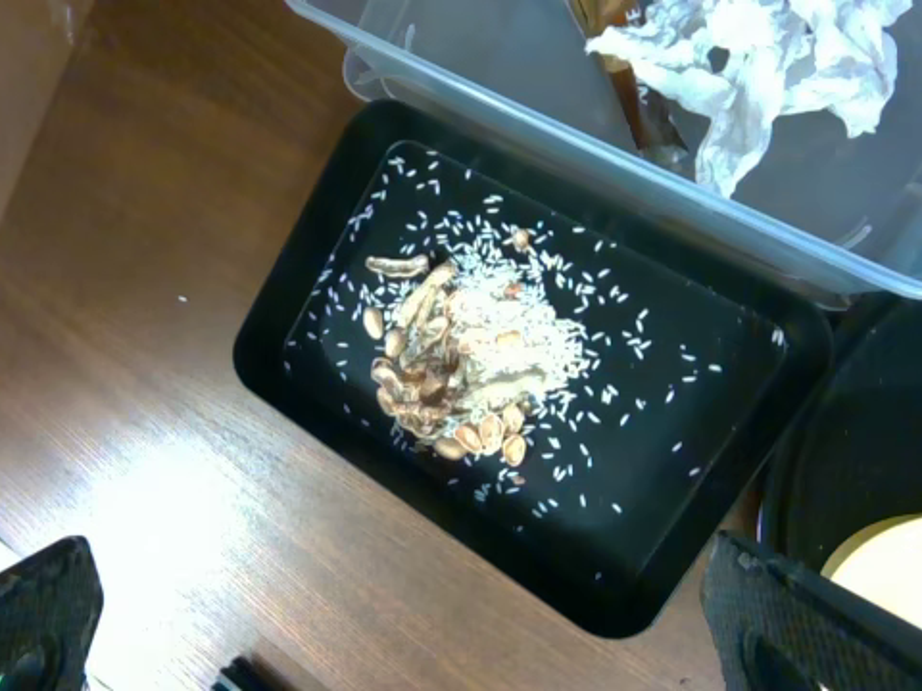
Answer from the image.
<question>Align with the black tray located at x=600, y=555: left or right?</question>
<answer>right</answer>
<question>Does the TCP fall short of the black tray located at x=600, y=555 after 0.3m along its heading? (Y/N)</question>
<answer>N</answer>
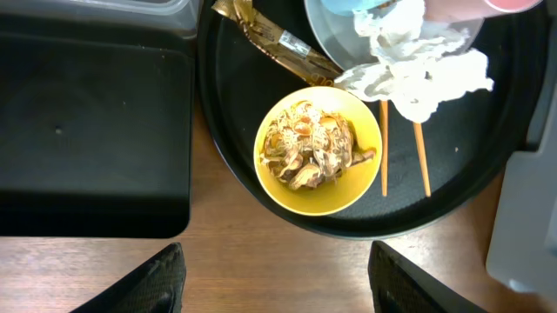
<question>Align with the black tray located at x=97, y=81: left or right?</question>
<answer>left</answer>
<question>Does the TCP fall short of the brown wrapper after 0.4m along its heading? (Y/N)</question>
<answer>N</answer>
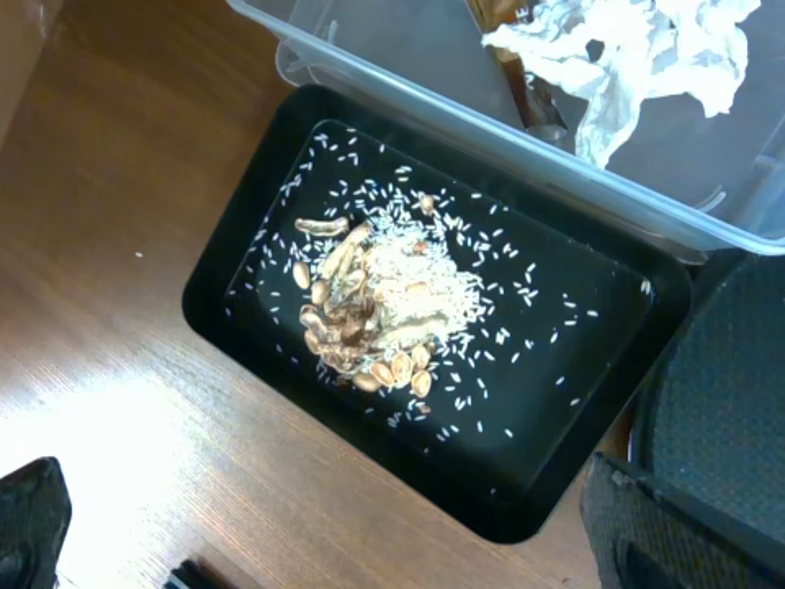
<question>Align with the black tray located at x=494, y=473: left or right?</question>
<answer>right</answer>
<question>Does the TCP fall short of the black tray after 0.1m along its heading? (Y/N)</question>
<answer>Y</answer>
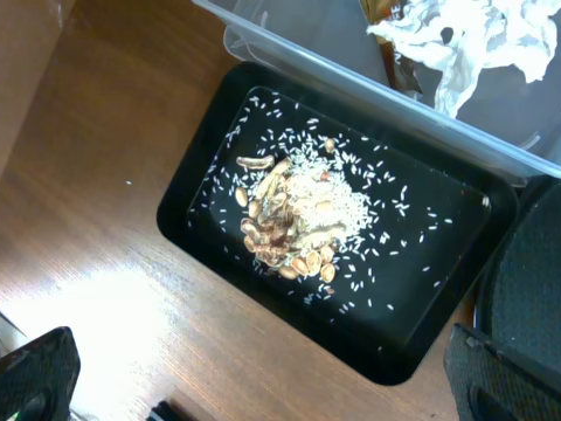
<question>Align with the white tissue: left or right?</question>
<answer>right</answer>
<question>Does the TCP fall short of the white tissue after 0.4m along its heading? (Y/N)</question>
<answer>N</answer>
